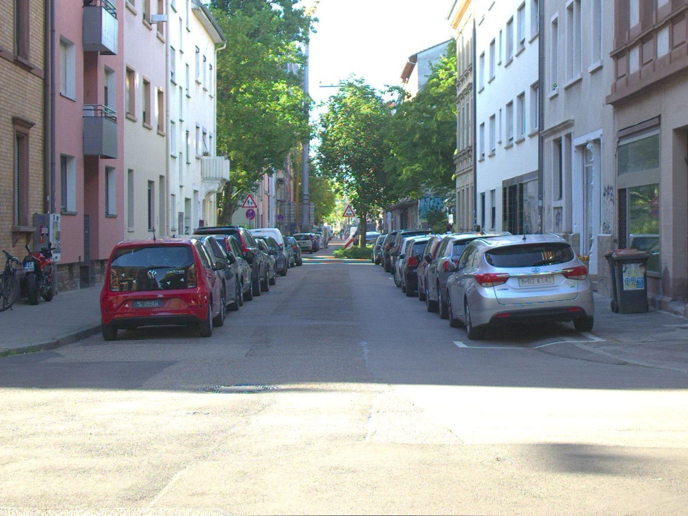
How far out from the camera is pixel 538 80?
44.4m

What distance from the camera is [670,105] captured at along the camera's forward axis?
25.6m

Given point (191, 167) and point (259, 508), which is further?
point (191, 167)

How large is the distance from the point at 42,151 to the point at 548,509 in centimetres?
2401

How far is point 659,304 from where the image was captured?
82.0 feet

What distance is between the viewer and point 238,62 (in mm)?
78083

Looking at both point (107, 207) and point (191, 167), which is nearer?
point (107, 207)

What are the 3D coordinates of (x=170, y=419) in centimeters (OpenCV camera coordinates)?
(-140, 129, 1184)

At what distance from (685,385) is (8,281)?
14879 millimetres

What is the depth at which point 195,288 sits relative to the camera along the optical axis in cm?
2162

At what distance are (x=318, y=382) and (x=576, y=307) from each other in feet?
22.2

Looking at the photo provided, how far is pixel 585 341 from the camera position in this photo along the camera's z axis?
807 inches

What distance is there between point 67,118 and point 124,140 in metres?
5.58

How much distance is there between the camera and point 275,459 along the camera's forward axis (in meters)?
9.72

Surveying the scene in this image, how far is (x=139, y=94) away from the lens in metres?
44.1

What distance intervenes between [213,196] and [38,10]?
36188 millimetres

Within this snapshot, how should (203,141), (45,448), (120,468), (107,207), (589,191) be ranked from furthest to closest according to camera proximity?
(203,141) > (107,207) > (589,191) > (45,448) > (120,468)

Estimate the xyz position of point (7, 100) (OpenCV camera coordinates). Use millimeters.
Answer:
(-6262, -2903, 27449)

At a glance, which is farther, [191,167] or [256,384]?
[191,167]

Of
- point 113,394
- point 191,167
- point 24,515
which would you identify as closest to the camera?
point 24,515

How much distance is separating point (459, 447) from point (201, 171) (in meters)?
51.7

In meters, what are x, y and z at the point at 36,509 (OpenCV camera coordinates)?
(-1.67, 1.36, 8.04)

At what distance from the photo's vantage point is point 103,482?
8866 millimetres
